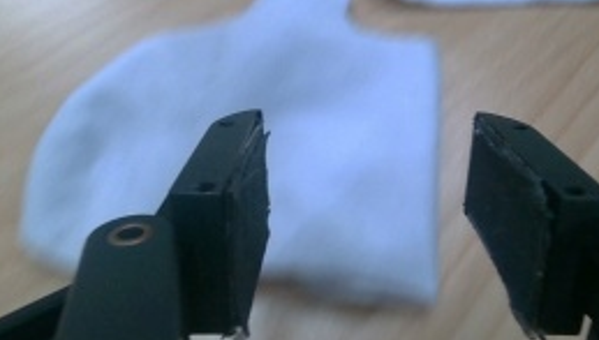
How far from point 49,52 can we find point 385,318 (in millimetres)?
158

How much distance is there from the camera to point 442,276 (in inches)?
5.97

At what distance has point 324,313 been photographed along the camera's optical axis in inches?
5.82

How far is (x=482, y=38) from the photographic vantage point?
200mm

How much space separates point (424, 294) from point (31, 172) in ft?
0.416

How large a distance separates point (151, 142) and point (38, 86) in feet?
0.174

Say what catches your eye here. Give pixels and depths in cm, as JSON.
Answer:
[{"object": "folded sock", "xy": [308, 153], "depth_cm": 15.4}]

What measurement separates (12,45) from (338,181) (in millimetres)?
142

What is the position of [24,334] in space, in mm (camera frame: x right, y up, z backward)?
(-37, -22, -69)

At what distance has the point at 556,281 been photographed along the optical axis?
77mm

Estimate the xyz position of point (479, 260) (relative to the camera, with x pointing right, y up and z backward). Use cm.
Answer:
(5.7, -2.8, -15.4)

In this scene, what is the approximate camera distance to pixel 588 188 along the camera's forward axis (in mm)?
74

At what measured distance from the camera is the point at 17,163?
0.173 metres

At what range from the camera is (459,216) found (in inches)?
6.33

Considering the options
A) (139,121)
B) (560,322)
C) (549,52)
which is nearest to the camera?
(560,322)

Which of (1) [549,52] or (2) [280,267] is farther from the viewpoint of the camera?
(1) [549,52]

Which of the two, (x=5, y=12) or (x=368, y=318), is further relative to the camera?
(x=5, y=12)

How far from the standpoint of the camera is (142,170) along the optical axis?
17.0 cm
